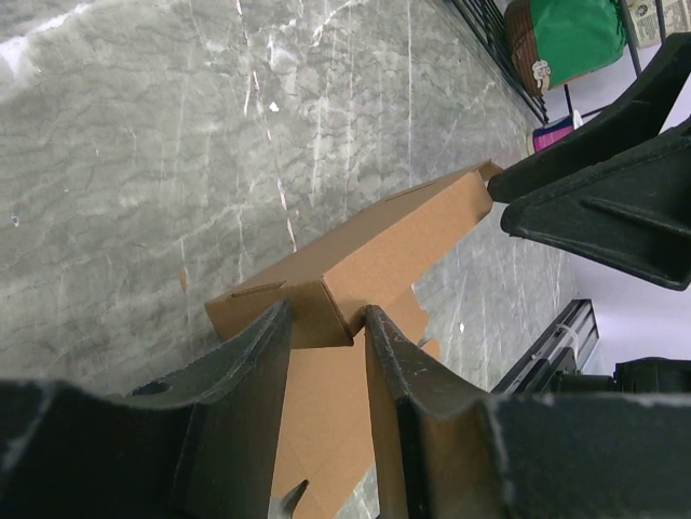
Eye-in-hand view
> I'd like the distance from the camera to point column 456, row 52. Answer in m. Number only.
0.450
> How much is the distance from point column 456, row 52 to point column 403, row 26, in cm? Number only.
10.7
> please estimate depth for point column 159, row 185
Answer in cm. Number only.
18.5
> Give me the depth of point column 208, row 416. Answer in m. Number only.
0.064
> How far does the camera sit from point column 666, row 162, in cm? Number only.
17.3
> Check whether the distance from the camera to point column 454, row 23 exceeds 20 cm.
yes
